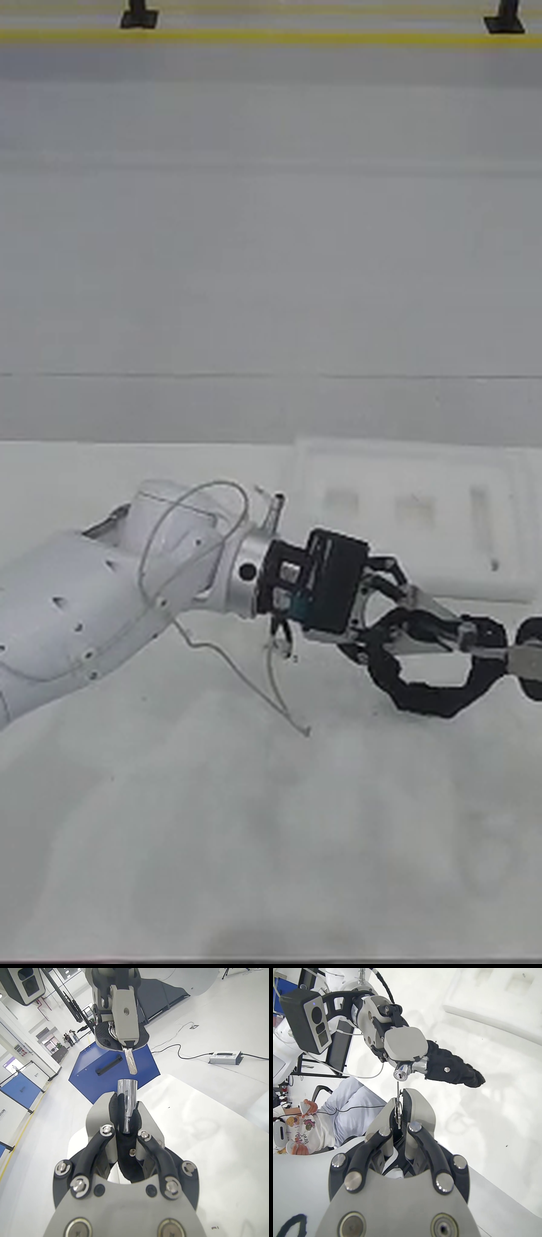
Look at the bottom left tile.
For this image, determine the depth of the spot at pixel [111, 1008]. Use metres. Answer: 0.12 metres
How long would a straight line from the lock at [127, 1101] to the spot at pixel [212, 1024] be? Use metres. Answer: 2.59 metres
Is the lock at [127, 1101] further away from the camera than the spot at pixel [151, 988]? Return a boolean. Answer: false
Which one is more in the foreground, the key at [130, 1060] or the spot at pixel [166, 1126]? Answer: the key at [130, 1060]
